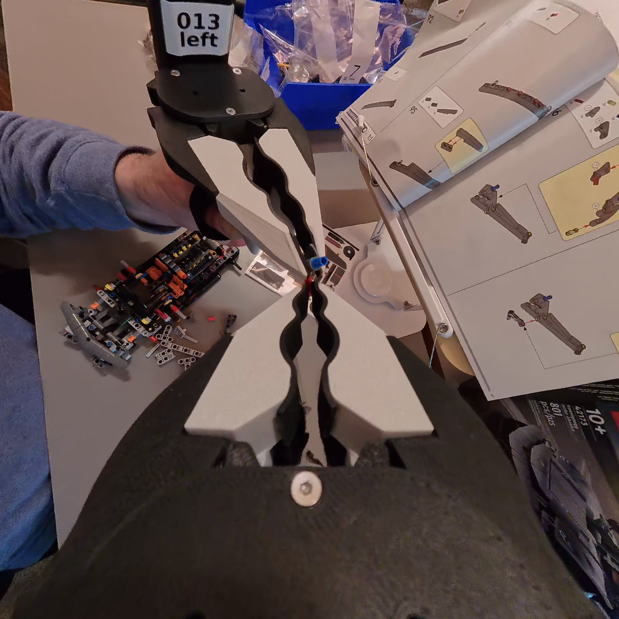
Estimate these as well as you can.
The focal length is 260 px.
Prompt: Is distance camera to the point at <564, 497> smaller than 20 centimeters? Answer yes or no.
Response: no

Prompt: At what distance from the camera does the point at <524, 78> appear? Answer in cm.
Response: 22.7

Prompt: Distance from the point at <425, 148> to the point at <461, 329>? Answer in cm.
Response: 20.0

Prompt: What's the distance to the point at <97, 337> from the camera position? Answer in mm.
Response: 347

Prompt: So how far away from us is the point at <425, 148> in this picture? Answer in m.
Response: 0.268

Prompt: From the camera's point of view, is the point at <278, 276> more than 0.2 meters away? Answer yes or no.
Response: yes

